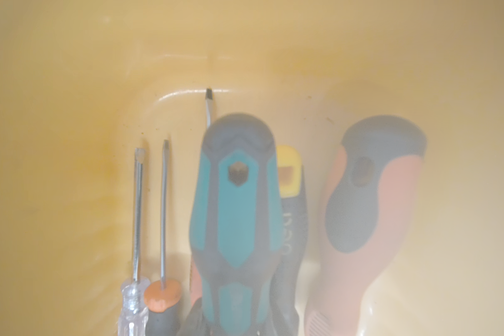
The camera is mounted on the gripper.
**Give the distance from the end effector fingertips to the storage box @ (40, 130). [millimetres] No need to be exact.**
Approximately 99 mm

